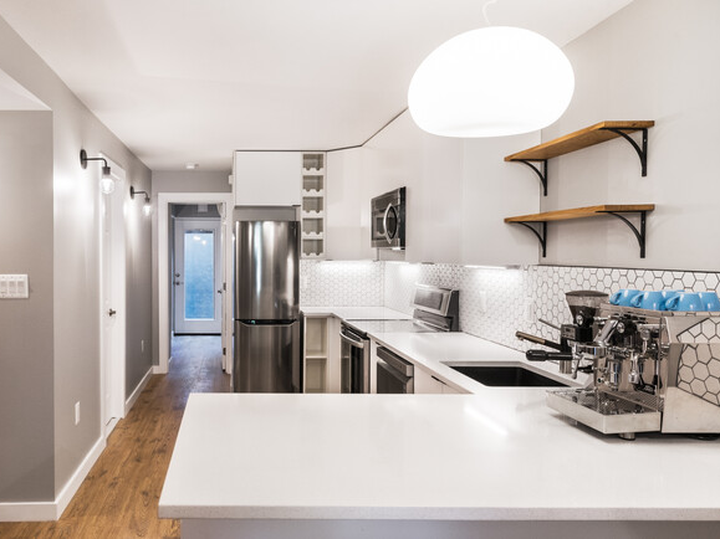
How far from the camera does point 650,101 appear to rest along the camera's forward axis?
1862mm

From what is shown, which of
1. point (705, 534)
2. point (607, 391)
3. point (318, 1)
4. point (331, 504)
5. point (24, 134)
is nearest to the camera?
point (331, 504)

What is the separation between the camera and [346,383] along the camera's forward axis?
160 inches

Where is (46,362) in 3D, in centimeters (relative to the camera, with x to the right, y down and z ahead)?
(-161, 48, 270)

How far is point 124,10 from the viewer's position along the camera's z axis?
2054 millimetres

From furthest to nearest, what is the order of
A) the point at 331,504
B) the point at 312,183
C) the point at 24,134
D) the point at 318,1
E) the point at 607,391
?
the point at 312,183 > the point at 24,134 > the point at 318,1 > the point at 607,391 > the point at 331,504

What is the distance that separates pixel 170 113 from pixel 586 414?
10.5ft

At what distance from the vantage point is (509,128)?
1.33 m

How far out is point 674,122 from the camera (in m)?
1.76

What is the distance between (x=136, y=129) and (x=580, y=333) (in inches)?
143

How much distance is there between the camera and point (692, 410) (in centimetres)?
135

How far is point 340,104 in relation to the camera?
11.3 ft

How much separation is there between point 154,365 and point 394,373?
4.21m

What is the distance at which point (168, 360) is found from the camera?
629 centimetres

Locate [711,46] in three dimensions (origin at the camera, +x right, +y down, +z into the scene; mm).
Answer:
(1055, -670, 1631)

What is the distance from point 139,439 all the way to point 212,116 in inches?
97.3

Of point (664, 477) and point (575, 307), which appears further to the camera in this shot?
point (575, 307)

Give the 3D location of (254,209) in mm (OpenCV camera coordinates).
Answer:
(-969, -552, 4862)

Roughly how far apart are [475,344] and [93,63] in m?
2.46

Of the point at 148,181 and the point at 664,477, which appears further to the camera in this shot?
the point at 148,181

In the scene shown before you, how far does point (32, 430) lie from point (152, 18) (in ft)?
6.92

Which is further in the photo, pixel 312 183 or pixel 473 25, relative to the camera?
pixel 312 183

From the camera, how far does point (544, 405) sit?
5.58 feet
